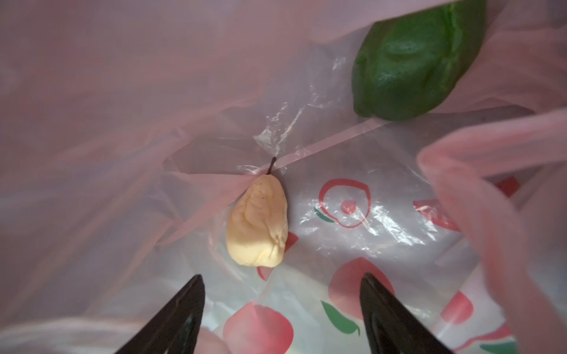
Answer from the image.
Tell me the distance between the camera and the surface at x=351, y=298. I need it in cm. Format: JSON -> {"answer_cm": 19.0}
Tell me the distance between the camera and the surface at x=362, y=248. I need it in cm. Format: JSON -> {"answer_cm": 18.6}
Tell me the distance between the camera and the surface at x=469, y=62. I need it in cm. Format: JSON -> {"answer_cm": 11.3}
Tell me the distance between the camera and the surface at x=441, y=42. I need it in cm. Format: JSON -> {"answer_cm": 10.6}
